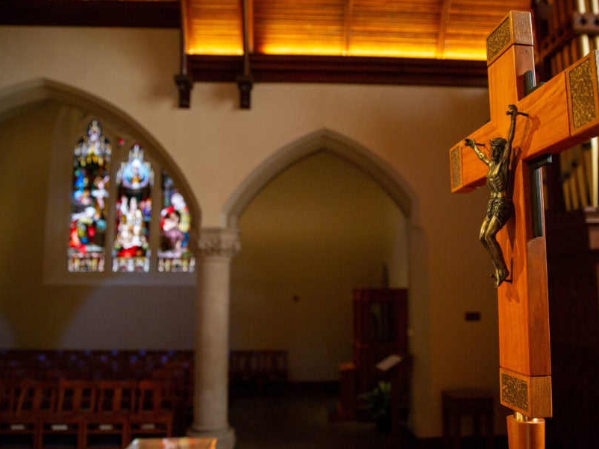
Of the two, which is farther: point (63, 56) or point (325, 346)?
point (325, 346)

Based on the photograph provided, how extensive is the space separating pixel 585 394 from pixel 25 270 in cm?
979

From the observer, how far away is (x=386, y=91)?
269 inches

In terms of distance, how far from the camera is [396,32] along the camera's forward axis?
6.78m

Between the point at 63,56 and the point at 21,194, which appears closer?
the point at 63,56

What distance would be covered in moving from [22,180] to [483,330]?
29.2ft

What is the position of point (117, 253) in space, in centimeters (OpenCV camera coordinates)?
(-350, 56, 1133)

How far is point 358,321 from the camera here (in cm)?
855

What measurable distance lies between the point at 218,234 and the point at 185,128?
4.18ft

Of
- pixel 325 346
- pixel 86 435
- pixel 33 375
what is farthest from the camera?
pixel 325 346

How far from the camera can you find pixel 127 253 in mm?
11347

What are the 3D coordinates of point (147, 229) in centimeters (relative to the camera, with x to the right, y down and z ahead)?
(-295, 9, 1142)

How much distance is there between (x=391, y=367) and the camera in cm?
660

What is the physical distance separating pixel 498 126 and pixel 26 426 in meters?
6.39

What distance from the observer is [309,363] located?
35.6 ft

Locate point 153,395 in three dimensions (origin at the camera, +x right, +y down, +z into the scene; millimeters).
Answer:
(-1653, 1940, 6682)

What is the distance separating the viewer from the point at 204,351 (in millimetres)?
6647

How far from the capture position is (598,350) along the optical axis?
4.42m

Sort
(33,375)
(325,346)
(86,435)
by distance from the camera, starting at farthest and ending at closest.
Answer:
(325,346) > (33,375) > (86,435)

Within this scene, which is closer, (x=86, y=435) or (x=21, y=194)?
(x=86, y=435)

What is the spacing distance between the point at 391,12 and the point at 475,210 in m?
2.52

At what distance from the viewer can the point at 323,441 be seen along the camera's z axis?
7.04 m

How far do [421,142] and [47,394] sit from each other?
18.4 feet
